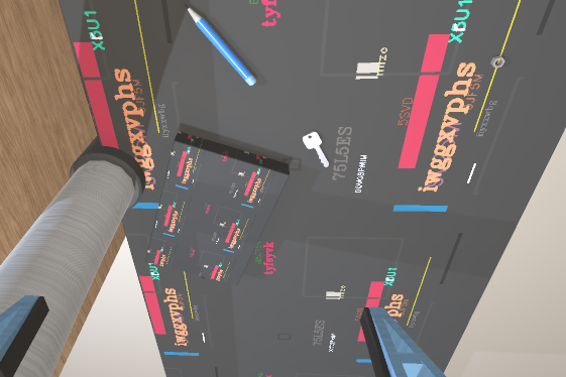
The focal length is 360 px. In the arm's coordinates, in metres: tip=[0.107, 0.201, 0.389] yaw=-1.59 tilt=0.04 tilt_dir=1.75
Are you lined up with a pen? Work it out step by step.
Pen: pixel (222, 47)
Spot straight below the gripper: (250, 39)
Offset right in the picture ≈ -0.027 m
Offset up in the picture ≈ -0.008 m
Picture right, in the arm's axes = (cos(yaw), sin(yaw)) = (cos(-1.59), sin(-1.59)) = (-0.019, -1.000)
Picture up, in the arm's axes = (-sin(yaw), cos(yaw)) = (1.000, -0.019)
Move = offset right × picture right + offset up × picture up = -0.027 × (-0.019, -1.000) + (-0.008) × (1.000, -0.019) = (-0.007, 0.027) m
Goal = tip + move = (0.107, 0.201) + (-0.007, 0.027) = (0.100, 0.228) m
Distance to move = √((-0.007)² + 0.027²) = 0.028 m
Lined up (within 0.02 m)? 0.028 ≥ 0.02, so no
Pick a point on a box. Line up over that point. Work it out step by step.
Box: pixel (213, 208)
Spot straight below the gripper: (250, 39)
Offset right in the picture ≈ -0.039 m
Offset up in the picture ≈ -0.199 m
Picture right, in the arm's axes = (cos(yaw), sin(yaw)) = (cos(-1.59), sin(-1.59)) = (-0.019, -1.000)
Picture up, in the arm's axes = (-sin(yaw), cos(yaw)) = (1.000, -0.019)
Move = offset right × picture right + offset up × picture up = -0.039 × (-0.019, -1.000) + (-0.199) × (1.000, -0.019) = (-0.198, 0.043) m
Goal = tip + move = (0.107, 0.201) + (-0.198, 0.043) = (-0.091, 0.244) m
Distance to move = √((-0.198)² + 0.043²) = 0.203 m
Lined up to begin with (within 0.02 m)? 0.203 ≥ 0.02, so no
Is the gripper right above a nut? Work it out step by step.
Nut: pixel (499, 64)
Spot straight below the gripper: (250, 39)
Offset right in the picture ≈ 0.246 m
Offset up in the picture ≈ -0.014 m
Picture right, in the arm's axes = (cos(yaw), sin(yaw)) = (cos(-1.59), sin(-1.59)) = (-0.019, -1.000)
Picture up, in the arm's axes = (-sin(yaw), cos(yaw)) = (1.000, -0.019)
Move = offset right × picture right + offset up × picture up = 0.246 × (-0.019, -1.000) + (-0.014) × (1.000, -0.019) = (-0.019, -0.246) m
Goal = tip + move = (0.107, 0.201) + (-0.019, -0.246) = (0.088, -0.045) m
Distance to move = √((-0.019)² + (-0.246)²) = 0.247 m
Lined up (within 0.02 m)? 0.247 ≥ 0.02, so no
